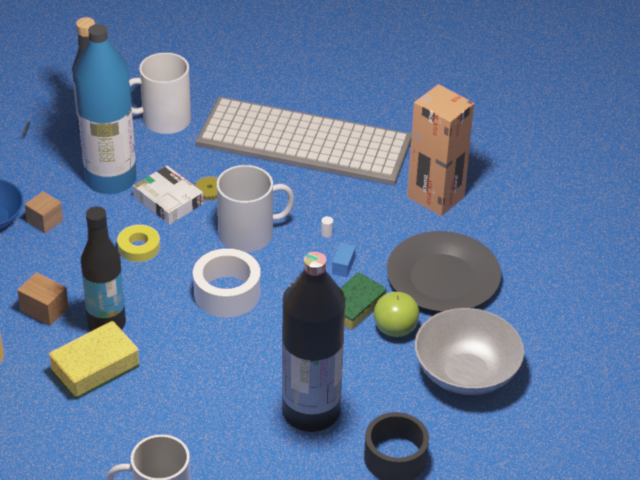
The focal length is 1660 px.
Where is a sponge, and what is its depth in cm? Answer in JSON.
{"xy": [94, 360], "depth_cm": 247.7}
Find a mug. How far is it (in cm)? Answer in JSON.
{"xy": [248, 207], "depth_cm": 264.3}
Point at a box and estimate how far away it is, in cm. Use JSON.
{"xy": [168, 194], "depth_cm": 276.6}
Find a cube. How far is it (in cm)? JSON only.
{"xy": [44, 212], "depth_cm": 270.7}
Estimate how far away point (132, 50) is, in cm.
309.6
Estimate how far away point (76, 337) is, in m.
2.565
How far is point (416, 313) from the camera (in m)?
2.552
